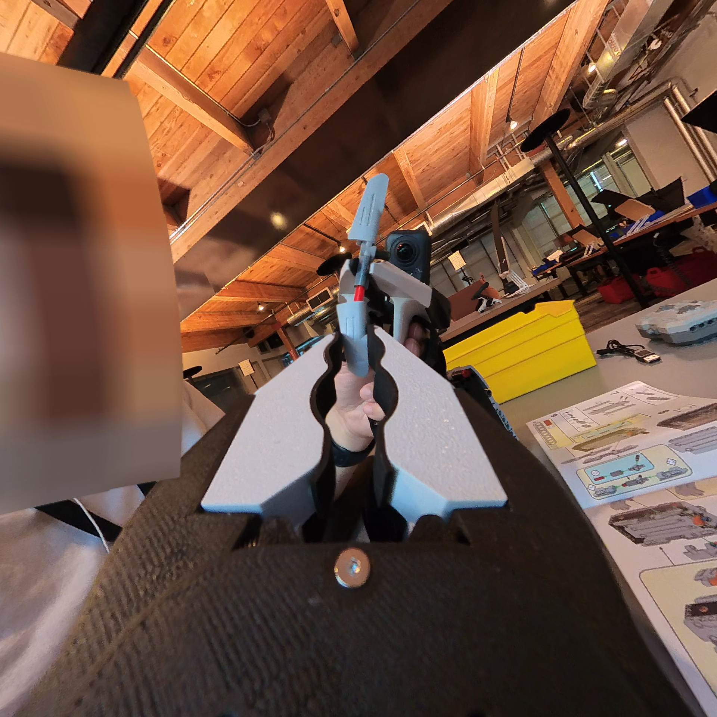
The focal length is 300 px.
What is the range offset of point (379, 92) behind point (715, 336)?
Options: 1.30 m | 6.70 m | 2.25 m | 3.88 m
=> 2.25 m
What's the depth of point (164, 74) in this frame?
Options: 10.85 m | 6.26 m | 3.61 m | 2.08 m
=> 2.08 m
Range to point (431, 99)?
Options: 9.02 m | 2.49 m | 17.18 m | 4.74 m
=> 2.49 m
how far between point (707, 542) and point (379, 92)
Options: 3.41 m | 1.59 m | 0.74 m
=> 3.41 m
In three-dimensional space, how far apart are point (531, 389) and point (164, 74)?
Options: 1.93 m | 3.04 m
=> 3.04 m
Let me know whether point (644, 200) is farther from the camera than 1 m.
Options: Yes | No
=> Yes
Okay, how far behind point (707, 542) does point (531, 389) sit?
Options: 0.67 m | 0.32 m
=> 0.32 m
